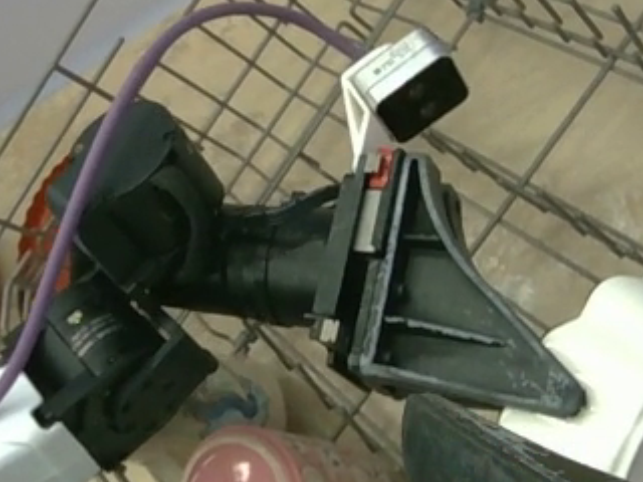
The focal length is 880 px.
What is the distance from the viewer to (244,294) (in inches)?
16.26

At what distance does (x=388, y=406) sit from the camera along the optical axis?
62.0 cm

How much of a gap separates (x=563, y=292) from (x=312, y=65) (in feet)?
0.927

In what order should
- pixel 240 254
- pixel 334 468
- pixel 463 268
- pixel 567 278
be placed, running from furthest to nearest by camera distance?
pixel 567 278 > pixel 334 468 > pixel 240 254 > pixel 463 268

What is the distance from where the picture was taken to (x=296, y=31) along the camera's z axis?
75.6 centimetres

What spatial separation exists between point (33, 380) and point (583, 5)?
1.500 ft

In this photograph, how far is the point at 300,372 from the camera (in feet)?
2.120

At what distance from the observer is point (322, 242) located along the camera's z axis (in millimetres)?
401

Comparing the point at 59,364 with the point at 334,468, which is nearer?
the point at 59,364

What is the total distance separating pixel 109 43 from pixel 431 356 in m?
0.668

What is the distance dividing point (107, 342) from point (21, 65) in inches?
24.94

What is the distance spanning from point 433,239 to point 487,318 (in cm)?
3.9

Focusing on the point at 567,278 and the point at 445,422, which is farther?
the point at 567,278

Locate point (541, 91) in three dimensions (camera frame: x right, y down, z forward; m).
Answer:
(0.148, -0.104, 0.636)

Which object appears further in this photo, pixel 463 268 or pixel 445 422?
pixel 463 268

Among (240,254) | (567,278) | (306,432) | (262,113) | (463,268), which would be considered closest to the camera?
(463,268)

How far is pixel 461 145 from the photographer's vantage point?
0.640 metres

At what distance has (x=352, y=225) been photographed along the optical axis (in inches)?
15.13

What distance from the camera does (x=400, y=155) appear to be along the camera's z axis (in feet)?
1.299

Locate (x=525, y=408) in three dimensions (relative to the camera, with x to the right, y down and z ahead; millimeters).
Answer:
(75, 64, 357)

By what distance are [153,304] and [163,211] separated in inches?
1.97

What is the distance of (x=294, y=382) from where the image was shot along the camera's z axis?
655mm

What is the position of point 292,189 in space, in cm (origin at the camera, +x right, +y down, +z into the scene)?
(-2.6, -4.2, 71.5)
